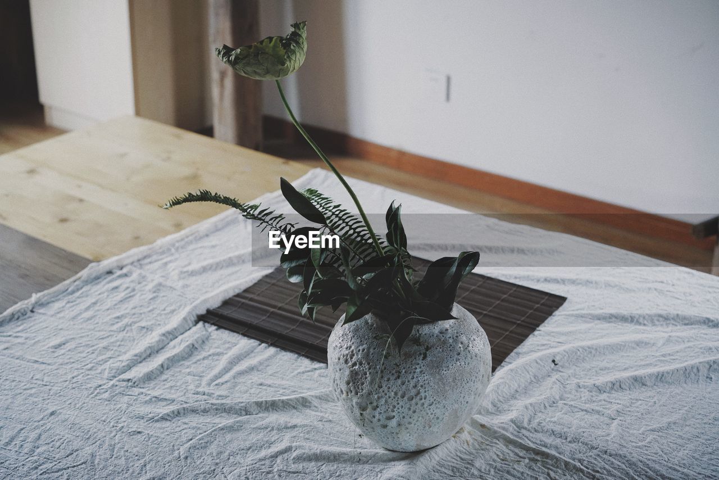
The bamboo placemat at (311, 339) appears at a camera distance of 5 feet.
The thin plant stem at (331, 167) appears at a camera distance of 4 feet.
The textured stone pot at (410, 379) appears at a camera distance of 4 feet.
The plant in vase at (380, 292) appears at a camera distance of 4 feet.
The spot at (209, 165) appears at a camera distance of 7 feet.
